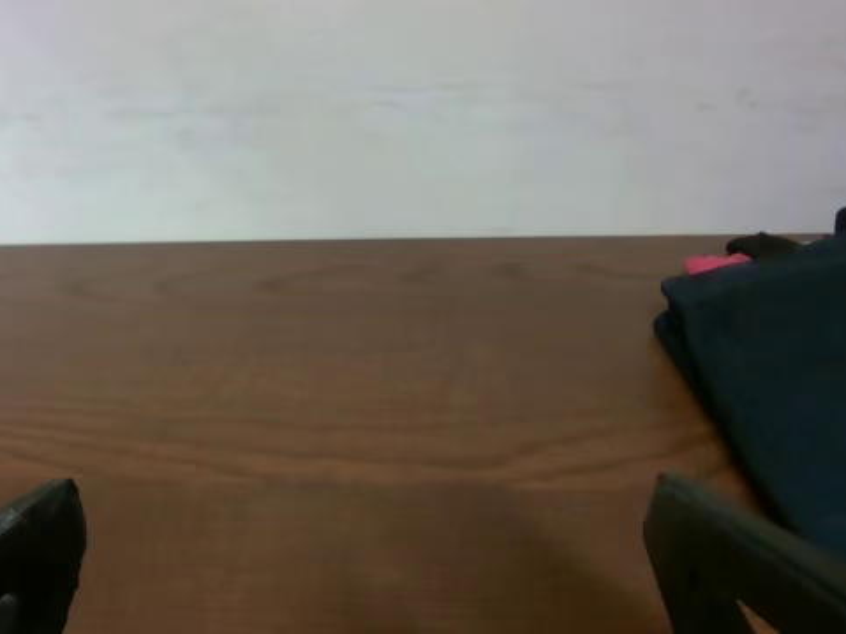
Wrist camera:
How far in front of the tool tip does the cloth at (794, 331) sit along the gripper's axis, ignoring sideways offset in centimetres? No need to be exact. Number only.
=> 24
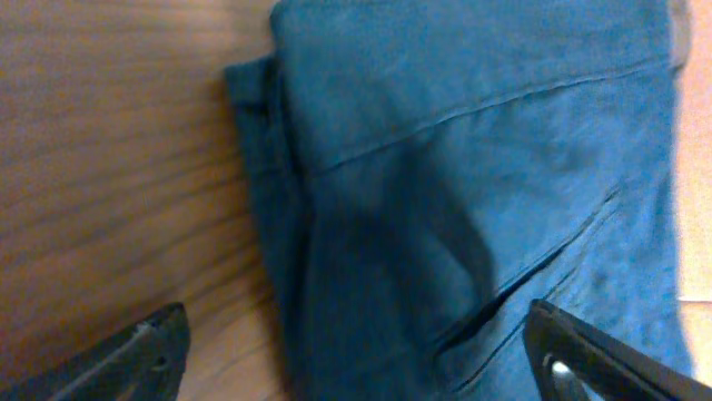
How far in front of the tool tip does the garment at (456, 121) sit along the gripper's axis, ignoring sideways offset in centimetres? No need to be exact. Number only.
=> 10
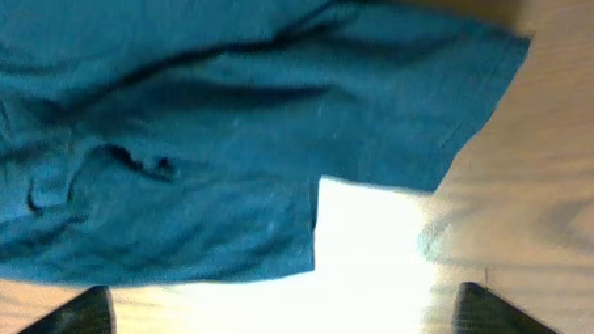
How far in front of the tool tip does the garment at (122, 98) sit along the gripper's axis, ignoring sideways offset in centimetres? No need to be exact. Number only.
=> 22
